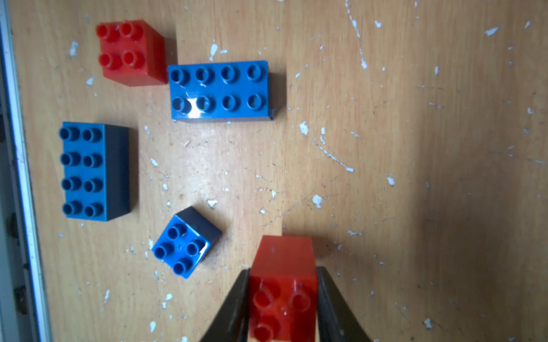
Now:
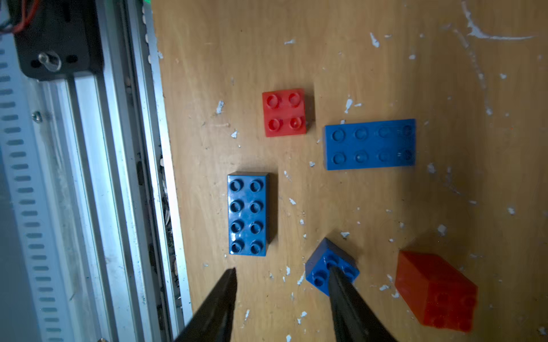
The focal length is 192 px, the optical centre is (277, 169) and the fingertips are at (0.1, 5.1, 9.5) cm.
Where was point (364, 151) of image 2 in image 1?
[207, 96]
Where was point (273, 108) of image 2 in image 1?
[107, 42]
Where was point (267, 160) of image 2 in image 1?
[126, 112]
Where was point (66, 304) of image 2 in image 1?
out of view
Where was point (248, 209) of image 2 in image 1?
[82, 162]
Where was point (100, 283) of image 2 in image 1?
out of view
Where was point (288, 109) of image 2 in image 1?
[123, 43]
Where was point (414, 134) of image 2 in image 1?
[268, 81]
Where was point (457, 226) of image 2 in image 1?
[333, 196]
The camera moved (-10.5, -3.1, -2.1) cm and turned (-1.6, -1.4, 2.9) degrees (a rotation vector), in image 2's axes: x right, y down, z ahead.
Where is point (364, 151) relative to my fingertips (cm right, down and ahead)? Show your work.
Same point in image 1: (207, 96)
Lens distortion: small
With the camera's turn undone = (207, 96) rotated by (1.6, 1.4, -2.9) degrees = (208, 94)
Shift in x = 208 - 364 = -156 px
Pixels from centre = 208 - 277 = -69 px
Depth = (focal length · move right - pixels from centre · move ahead) / shift = (192 · (-10.5) - (-69) · (-2.1)) / (-156) = (-2016 - 144.9) / (-156) = -2160.9 / (-156) = 13.9 cm
Right of the camera = (x - centre x) · depth / focal length = (364 - 277) · 13.9 / 192 = 6.3 cm
Down from the camera = (y - centre y) · depth / focal length = (151 - 169) · 13.9 / 192 = -1.3 cm
From the fingertips = (right, down, depth) - fingertips = (6.3, -1.3, 13.9) - (0.1, 5.1, 9.5) = (6.2, -6.4, 4.4) cm
If I closed now, would that point be between the fingertips? no
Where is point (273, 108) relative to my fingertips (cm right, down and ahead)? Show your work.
Same point in image 1: (107, 42)
Lens distortion: small
With the camera's turn undone = (107, 42) rotated by (1.6, 1.4, -2.9) degrees = (106, 46)
Shift in x = 106 - 273 = -167 px
Pixels from centre = 106 - 277 = -171 px
Depth = (focal length · move right - pixels from centre · move ahead) / shift = (192 · (-10.5) - (-171) · (-2.1)) / (-167) = (-2016 - 359.1) / (-167) = -2375.1 / (-167) = 14.2 cm
Right of the camera ≈ -0.3 cm
Down from the camera ≈ -4.2 cm
From the fingertips = (right, down, depth) - fingertips = (-0.3, -4.2, 14.2) - (0.1, 5.1, 9.5) = (-0.4, -9.3, 4.7) cm
If I closed now, would that point be between the fingertips? no
